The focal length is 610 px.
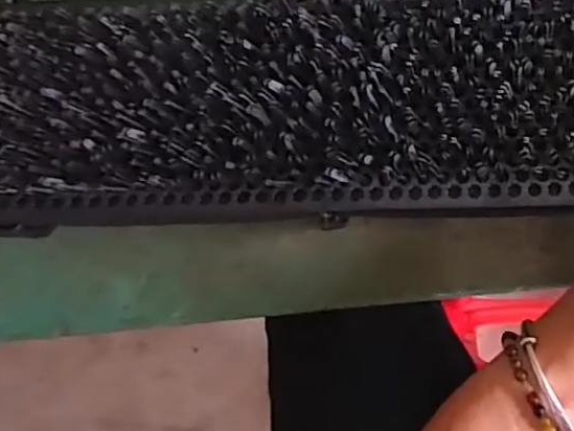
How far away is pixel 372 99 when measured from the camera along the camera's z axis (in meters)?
0.349

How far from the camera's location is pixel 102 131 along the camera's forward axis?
403 mm

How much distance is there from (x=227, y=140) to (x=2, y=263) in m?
0.223

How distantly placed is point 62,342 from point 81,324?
2.383 ft

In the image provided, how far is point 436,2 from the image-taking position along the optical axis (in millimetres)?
344

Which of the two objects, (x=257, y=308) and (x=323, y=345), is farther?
(x=323, y=345)

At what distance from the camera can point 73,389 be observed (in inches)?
47.11

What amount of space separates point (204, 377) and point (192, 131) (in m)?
0.853

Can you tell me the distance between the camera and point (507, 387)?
0.281m

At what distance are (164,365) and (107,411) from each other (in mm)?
120

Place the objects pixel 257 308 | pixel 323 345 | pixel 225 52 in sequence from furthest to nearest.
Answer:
1. pixel 323 345
2. pixel 257 308
3. pixel 225 52

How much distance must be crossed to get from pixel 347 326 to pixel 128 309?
0.199m

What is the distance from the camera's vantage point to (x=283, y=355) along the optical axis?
1.860 feet

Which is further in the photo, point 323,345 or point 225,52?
point 323,345

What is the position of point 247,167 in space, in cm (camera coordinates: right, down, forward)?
(-1.9, -2.9, 37.4)

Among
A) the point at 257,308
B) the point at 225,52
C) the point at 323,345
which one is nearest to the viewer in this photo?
the point at 225,52

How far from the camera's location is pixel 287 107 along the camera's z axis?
0.367m

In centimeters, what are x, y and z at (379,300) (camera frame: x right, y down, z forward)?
(6.7, 5.7, 42.6)

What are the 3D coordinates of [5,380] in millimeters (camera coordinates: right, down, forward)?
(-430, 258, 1202)

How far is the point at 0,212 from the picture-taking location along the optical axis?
454 millimetres

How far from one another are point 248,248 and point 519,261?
0.629 feet

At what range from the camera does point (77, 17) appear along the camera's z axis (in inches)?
16.42

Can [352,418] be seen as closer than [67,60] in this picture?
No
